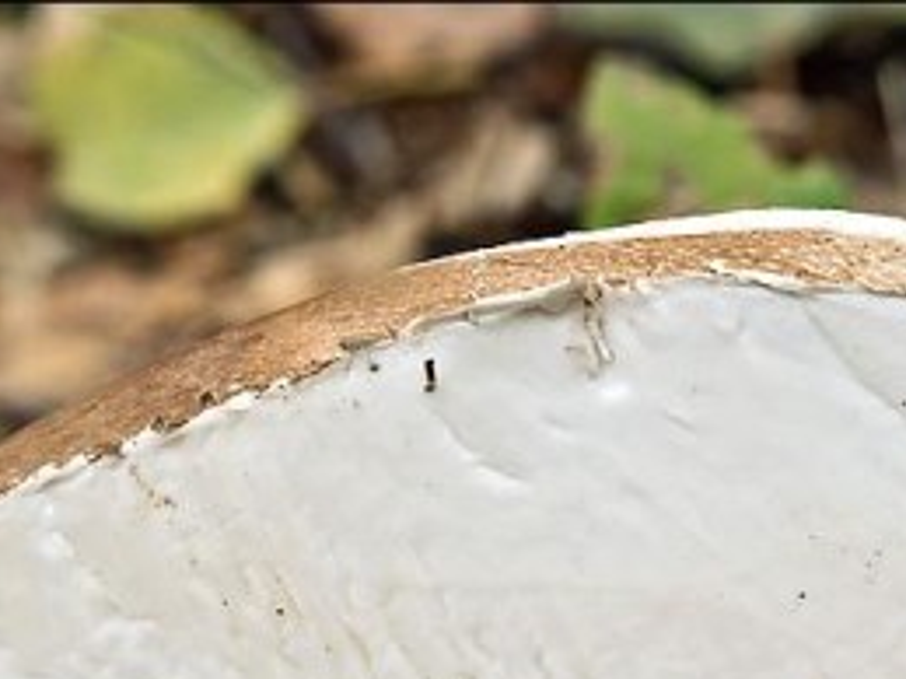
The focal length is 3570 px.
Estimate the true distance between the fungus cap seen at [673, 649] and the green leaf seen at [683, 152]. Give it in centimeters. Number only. 14.1
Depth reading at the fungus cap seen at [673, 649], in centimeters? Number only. 19.8
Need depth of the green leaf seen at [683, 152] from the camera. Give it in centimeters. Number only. 33.1
